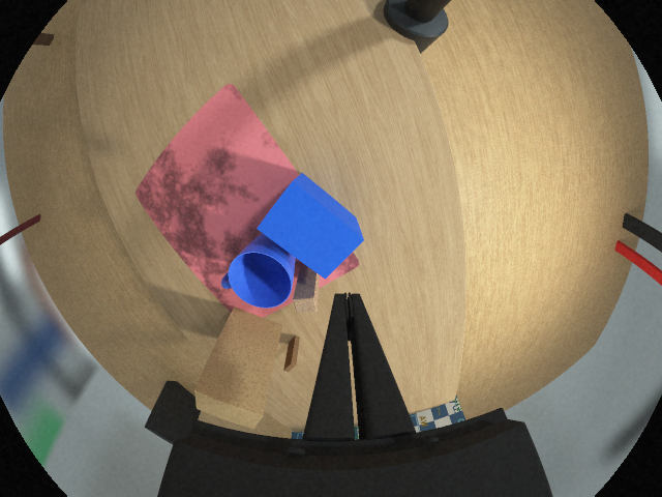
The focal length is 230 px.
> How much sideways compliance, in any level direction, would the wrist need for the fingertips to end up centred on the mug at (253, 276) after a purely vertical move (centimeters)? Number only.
12
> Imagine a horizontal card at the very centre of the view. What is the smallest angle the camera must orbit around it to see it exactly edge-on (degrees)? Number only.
65
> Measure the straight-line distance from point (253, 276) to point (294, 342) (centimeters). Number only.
16
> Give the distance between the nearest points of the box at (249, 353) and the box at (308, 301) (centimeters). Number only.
11
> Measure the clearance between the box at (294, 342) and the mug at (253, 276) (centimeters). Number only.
14
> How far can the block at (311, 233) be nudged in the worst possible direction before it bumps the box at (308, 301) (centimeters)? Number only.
3
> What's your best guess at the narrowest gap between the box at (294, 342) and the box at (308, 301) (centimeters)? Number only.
13
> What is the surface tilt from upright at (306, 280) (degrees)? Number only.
0
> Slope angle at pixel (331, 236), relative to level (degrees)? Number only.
0
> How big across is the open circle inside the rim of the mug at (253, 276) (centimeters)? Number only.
8
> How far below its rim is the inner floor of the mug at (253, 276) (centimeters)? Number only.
8
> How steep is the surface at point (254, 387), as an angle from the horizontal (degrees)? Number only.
90
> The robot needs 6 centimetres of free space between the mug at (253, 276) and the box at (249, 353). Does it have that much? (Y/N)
Y.
